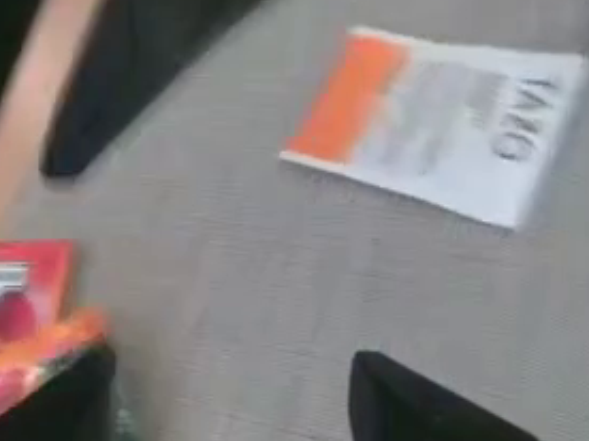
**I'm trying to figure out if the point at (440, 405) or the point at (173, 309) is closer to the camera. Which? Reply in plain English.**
Measured from the camera, the closer of the point at (440, 405) and the point at (173, 309) is the point at (440, 405).

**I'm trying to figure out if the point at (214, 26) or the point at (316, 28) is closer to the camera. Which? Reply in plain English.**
Measured from the camera, the closer of the point at (214, 26) and the point at (316, 28) is the point at (214, 26).

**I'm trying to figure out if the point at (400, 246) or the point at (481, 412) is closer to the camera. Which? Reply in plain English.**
Measured from the camera, the closer of the point at (400, 246) and the point at (481, 412) is the point at (481, 412).

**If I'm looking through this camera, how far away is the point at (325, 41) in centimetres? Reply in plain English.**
Seen from the camera, the point at (325, 41) lies at a depth of 27.9 centimetres.

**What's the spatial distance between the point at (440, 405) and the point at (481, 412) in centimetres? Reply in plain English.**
As the crow flies, the point at (440, 405) to the point at (481, 412) is 0.5 centimetres.

